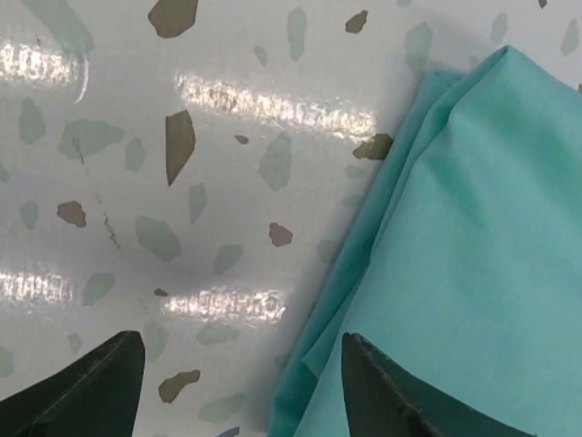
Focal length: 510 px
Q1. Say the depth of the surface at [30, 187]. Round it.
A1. 18 cm

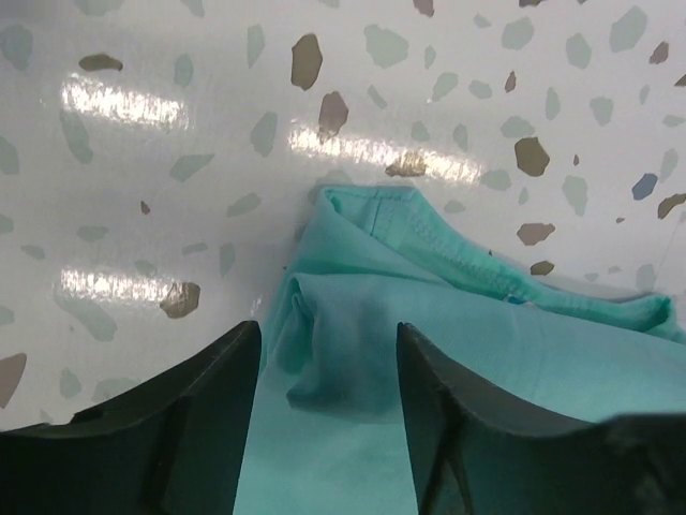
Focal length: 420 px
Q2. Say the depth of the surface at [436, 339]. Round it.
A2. 16 cm

